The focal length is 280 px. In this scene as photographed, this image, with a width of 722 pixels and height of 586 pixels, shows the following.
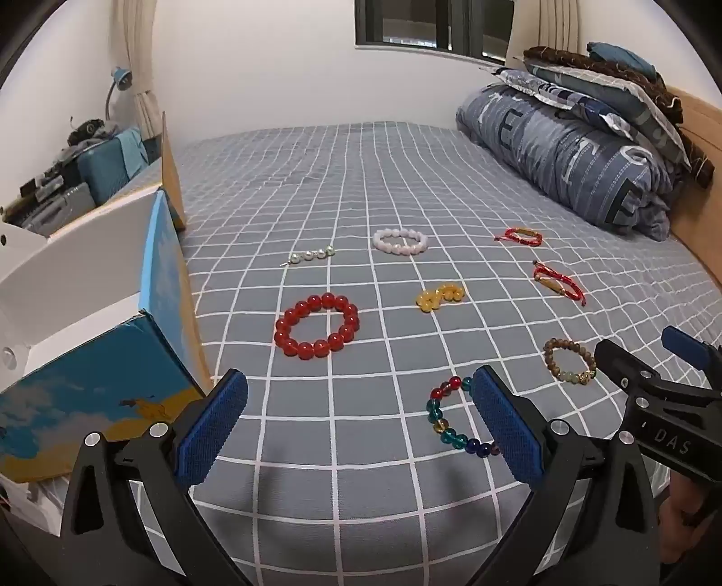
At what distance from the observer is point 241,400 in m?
0.101

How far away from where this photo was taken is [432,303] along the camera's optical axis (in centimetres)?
26.5

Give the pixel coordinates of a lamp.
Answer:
[120, 86]

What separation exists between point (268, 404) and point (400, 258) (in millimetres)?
228

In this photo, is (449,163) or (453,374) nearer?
(453,374)

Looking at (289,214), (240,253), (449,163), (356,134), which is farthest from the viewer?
(356,134)

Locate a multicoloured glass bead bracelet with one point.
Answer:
(451, 422)

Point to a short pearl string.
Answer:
(312, 256)

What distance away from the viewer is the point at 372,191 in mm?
557

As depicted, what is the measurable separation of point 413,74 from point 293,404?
4.193ft

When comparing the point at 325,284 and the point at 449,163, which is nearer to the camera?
the point at 325,284

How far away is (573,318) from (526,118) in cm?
72.7

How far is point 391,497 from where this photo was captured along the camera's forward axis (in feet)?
0.434

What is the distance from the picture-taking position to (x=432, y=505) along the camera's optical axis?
0.413 feet

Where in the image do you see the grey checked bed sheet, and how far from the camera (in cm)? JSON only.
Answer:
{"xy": [361, 189], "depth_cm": 56.0}

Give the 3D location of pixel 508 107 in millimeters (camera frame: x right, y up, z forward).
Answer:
(508, 641, 678)

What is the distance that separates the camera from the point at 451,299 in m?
0.274

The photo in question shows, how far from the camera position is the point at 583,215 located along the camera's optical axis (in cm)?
51.0

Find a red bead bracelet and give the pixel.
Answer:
(317, 331)

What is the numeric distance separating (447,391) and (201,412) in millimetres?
171

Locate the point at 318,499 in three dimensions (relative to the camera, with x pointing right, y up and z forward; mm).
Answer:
(-24, -120, 131)

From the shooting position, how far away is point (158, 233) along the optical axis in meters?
0.176
